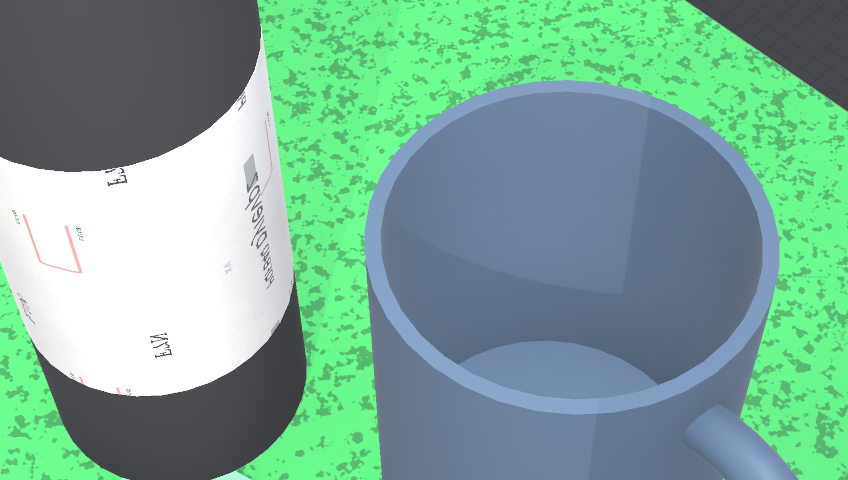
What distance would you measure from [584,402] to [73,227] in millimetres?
97

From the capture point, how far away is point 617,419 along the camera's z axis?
0.925ft

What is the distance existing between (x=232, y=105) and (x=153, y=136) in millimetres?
18

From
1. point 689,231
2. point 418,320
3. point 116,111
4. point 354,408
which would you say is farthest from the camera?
point 354,408

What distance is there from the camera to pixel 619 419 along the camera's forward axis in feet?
0.93

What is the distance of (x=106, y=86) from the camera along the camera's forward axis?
26.9 cm

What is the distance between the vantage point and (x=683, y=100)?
0.45 metres

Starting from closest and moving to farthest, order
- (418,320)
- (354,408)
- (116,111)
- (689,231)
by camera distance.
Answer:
(116,111) < (689,231) < (418,320) < (354,408)

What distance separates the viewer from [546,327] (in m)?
0.39

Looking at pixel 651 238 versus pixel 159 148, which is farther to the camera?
pixel 651 238

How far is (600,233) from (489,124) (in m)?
0.05

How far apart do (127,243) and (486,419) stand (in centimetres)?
7.4

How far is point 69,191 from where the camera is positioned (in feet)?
0.95

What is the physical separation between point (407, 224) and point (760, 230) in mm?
70

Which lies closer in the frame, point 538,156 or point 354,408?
point 538,156

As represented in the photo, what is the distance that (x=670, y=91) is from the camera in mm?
449

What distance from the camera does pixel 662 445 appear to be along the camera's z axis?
295 millimetres

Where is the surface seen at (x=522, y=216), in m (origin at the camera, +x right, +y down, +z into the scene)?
(0.021, -0.005, 0.354)

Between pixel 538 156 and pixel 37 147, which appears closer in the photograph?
pixel 37 147

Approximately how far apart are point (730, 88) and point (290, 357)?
153 mm

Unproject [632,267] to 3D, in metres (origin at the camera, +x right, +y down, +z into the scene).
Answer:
(0.046, 0.006, 0.362)

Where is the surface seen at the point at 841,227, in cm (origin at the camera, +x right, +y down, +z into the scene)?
(10.6, -0.3, 42.1)

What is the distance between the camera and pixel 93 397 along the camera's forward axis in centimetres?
35.1
